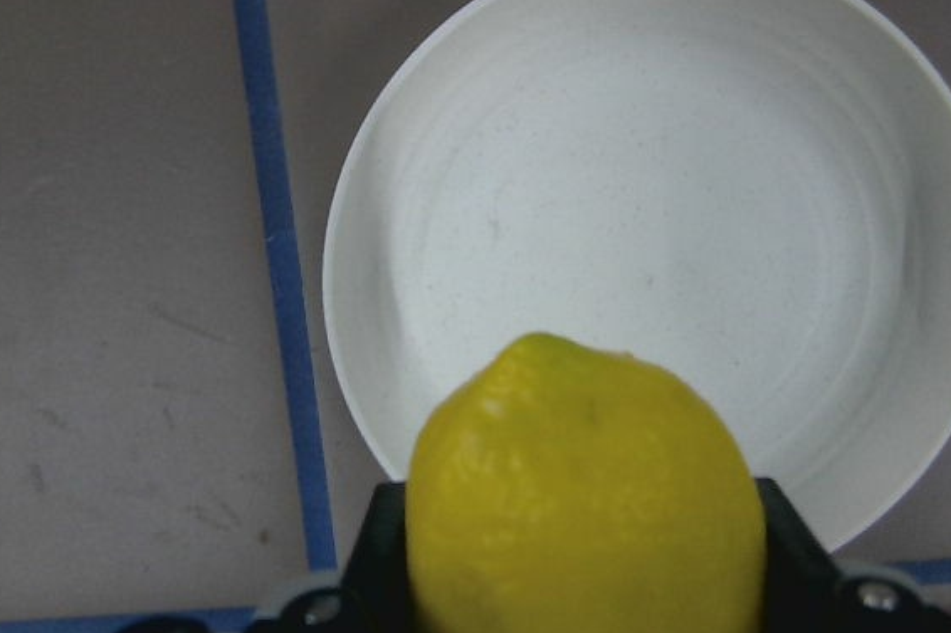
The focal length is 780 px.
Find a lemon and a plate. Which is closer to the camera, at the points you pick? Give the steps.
Lemon: pixel (585, 504), depth ≈ 12.0 cm
Plate: pixel (667, 151), depth ≈ 24.5 cm
Comparison: 12.0 < 24.5
Answer: lemon
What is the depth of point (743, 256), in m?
0.251
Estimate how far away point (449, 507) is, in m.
0.126
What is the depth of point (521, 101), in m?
0.240
